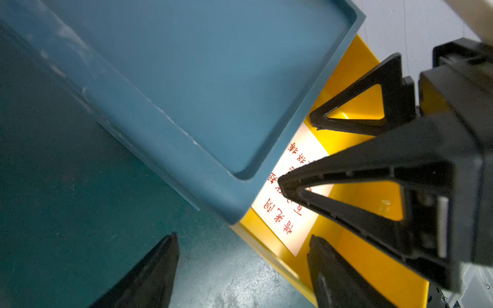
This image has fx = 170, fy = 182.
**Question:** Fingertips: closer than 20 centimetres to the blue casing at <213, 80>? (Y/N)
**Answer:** Y

